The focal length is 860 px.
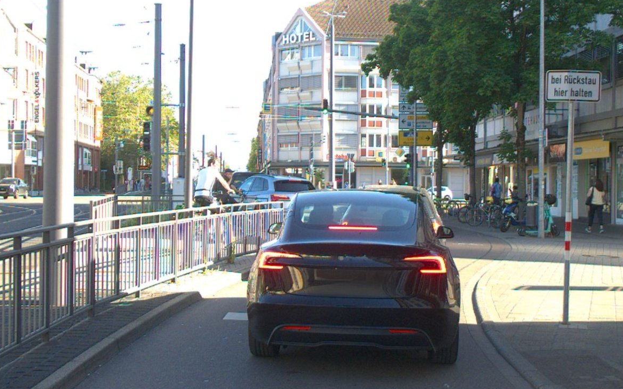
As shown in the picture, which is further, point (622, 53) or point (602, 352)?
point (622, 53)

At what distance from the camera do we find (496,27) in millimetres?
30564

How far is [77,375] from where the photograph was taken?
253 inches

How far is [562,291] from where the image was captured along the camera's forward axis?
40.5 feet

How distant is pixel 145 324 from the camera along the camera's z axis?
28.0ft

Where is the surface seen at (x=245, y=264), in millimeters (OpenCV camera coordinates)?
(-1097, 1104, 14348)

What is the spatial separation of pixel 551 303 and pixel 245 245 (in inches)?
230

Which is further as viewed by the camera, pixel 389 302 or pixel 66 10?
pixel 66 10

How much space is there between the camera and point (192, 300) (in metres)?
10.7

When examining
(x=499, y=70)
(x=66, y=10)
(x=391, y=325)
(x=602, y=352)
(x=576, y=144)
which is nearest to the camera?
(x=391, y=325)

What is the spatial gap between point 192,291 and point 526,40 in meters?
21.9

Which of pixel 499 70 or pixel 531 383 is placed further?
pixel 499 70

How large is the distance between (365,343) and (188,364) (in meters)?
1.62

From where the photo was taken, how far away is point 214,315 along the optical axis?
9.84 meters

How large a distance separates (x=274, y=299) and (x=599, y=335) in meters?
3.69

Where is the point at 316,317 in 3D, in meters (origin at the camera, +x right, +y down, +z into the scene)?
(0.04, 0.93, 6.90)

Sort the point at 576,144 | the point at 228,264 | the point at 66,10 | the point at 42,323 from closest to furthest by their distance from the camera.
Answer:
1. the point at 42,323
2. the point at 66,10
3. the point at 228,264
4. the point at 576,144

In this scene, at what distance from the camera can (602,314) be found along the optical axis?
1019 centimetres

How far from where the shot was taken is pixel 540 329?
913cm

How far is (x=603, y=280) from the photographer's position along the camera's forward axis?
46.1ft

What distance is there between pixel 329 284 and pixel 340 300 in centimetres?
15

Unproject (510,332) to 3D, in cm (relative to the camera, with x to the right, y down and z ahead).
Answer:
(206, 135, 899)

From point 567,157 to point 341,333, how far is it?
110ft
